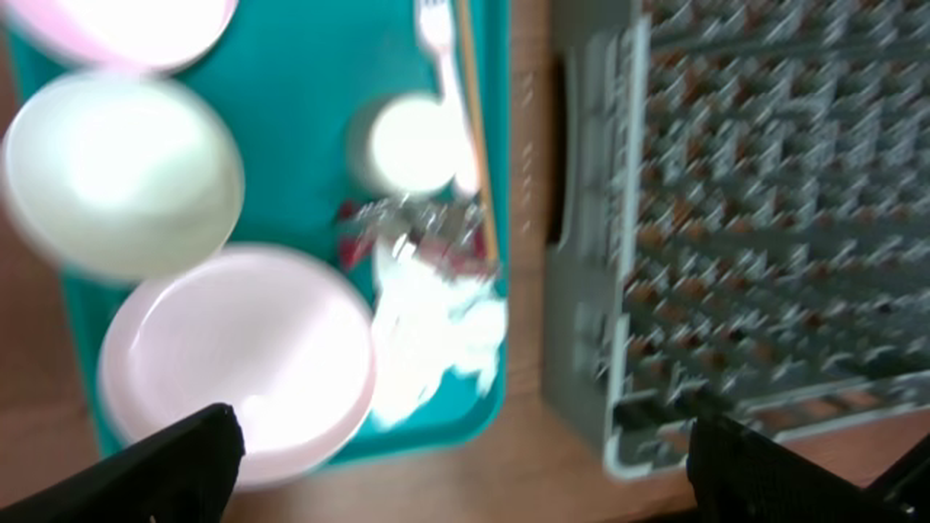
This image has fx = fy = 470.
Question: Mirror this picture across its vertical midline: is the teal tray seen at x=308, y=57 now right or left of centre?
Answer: right

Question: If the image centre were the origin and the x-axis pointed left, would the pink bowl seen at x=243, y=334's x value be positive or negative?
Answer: positive

